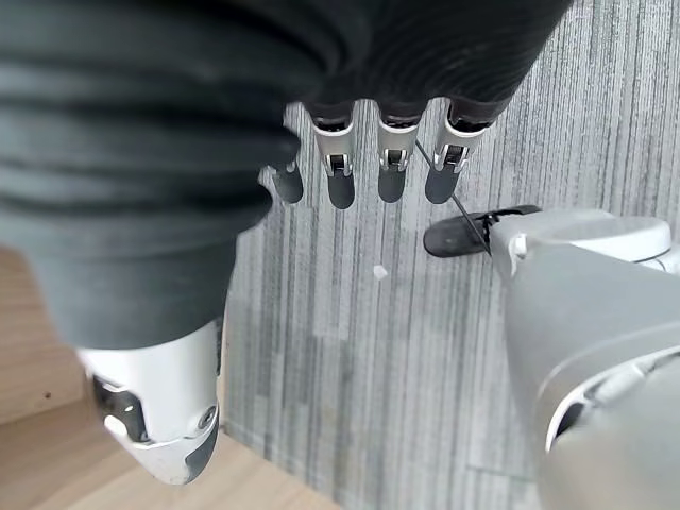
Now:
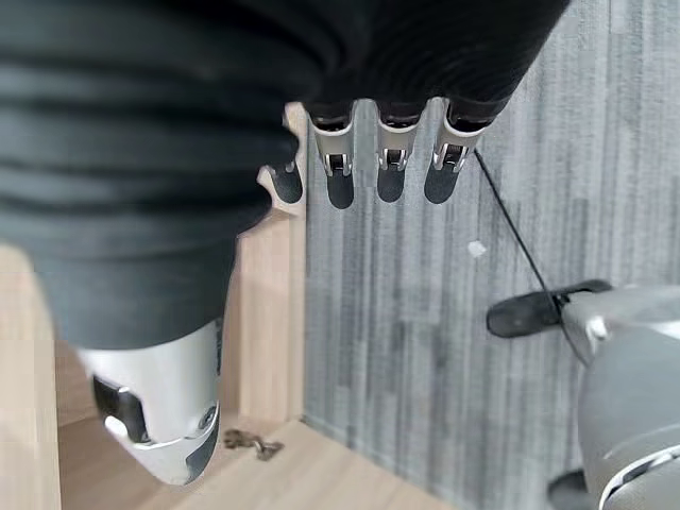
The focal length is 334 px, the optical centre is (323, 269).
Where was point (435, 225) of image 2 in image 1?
[345, 247]
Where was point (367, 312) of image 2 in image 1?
[284, 326]
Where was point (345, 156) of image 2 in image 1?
on the gripper
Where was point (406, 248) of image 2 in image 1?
[319, 267]
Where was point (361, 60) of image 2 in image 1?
on the gripper
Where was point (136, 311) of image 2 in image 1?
on the gripper
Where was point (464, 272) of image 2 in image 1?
[369, 292]
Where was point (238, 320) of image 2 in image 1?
hidden
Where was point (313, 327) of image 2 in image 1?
[236, 339]
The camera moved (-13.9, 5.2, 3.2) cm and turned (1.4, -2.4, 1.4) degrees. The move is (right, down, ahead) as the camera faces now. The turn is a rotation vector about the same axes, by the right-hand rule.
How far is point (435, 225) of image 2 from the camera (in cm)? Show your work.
In image 1: (345, 247)
Lens distortion: small
Corrected for the turn = (345, 247) rotated by (-1.4, 2.4, -1.4) degrees = (359, 254)
Parallax in x = 359 - 435 = -76 px
Pixels from centre = 359 - 323 = 36 px
Depth = (focal length * move right - pixels from centre * move ahead) / parallax = (334 * (-13.9) - 36 * 3.2) / (-76) = (-4642.6 - 115.2) / (-76) = -4757.8 / (-76) = 62.6 cm
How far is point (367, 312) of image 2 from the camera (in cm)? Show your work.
In image 1: (284, 326)
Lens distortion: small
Corrected for the turn = (284, 326) rotated by (-1.4, 2.4, -1.4) degrees = (299, 335)
Parallax in x = 299 - 367 = -68 px
Pixels from centre = 299 - 323 = -24 px
Depth = (focal length * move right - pixels from centre * move ahead) / parallax = (334 * (-13.9) - (-24) * 3.2) / (-68) = (-4642.6 - (-76.8)) / (-68) = -4565.8 / (-68) = 67.1 cm
